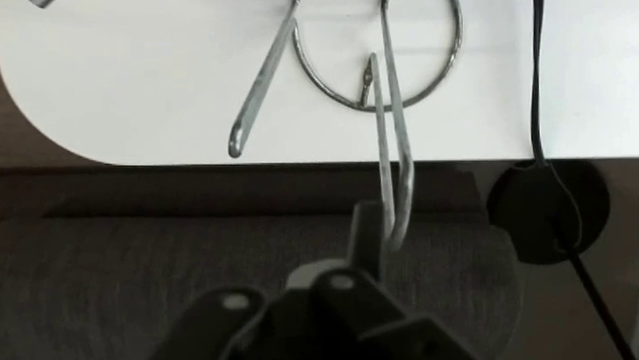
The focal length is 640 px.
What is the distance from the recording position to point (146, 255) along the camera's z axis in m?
0.984

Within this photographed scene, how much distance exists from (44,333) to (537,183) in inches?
38.43

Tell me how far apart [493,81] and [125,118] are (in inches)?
11.16

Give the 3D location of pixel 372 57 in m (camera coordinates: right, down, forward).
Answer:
(0.040, -0.092, 0.478)

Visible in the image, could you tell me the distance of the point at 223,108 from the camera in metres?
0.507

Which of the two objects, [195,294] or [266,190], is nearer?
[195,294]

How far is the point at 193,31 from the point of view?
0.477 meters

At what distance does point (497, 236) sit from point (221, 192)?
46.9 centimetres

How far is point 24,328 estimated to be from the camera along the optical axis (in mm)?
996

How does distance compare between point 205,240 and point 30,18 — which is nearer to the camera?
point 30,18

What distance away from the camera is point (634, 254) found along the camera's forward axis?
157.4cm

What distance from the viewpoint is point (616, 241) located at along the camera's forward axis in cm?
155.4

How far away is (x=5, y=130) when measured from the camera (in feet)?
4.296

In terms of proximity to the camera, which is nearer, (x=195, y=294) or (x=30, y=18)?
(x=30, y=18)

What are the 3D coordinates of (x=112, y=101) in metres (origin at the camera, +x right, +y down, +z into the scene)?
(-0.154, -0.060, 0.508)

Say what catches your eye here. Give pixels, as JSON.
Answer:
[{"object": "black cord", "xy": [539, 20]}]

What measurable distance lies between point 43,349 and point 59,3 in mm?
690

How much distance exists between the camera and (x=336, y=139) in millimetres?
515
